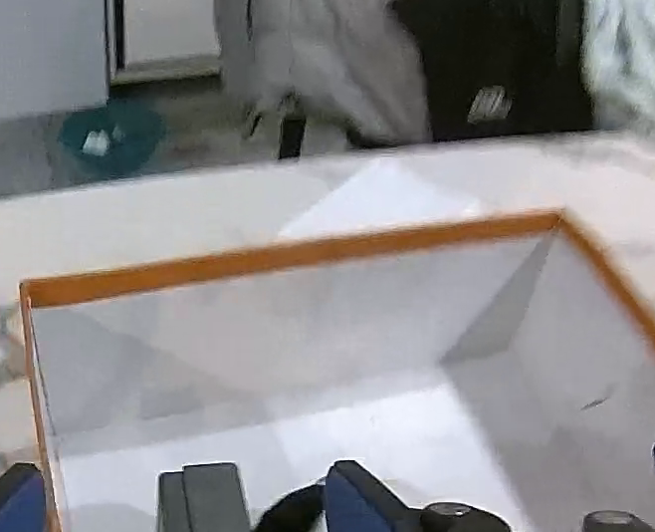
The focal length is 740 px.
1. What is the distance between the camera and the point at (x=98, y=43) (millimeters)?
1848mm
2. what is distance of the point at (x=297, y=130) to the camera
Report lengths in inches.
44.2in
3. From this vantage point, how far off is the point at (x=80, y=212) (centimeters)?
52.7cm
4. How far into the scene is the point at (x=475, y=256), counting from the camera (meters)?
0.406m
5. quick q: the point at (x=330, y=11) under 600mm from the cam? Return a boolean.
false
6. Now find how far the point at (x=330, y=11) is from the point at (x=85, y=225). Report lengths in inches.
22.4in
